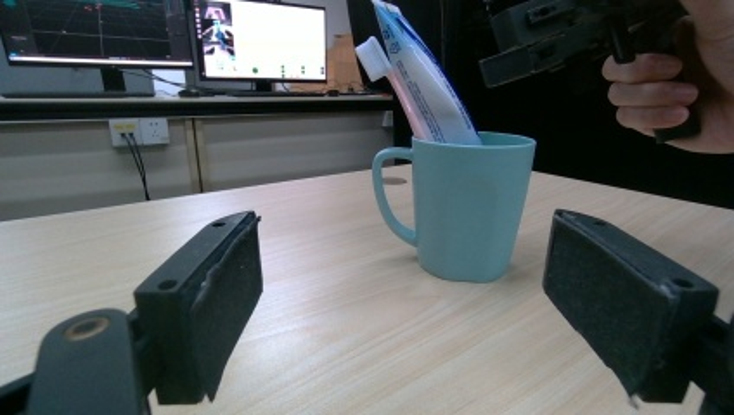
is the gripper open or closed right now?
the gripper is open.

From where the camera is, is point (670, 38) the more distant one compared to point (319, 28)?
No.

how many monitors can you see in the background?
two monitors

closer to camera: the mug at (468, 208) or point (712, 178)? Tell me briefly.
The mug at (468, 208) sits closer.

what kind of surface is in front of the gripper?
it's a light wood-look tabletop.

